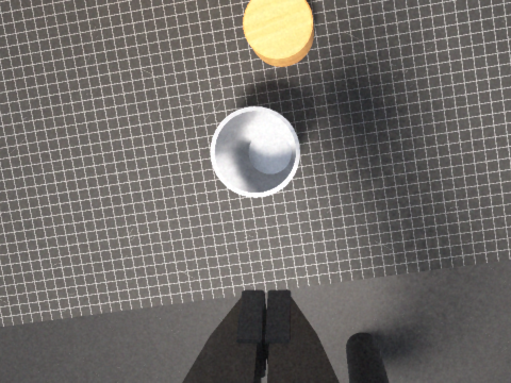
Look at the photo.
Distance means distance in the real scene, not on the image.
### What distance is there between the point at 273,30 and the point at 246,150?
109 mm.

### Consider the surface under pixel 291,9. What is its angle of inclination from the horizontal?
0 degrees.

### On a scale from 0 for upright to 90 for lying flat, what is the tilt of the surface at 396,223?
90 degrees.

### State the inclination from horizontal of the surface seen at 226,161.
84 degrees.

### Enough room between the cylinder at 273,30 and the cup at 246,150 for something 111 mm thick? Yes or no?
No.

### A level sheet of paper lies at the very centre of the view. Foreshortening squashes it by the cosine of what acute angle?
10 degrees.

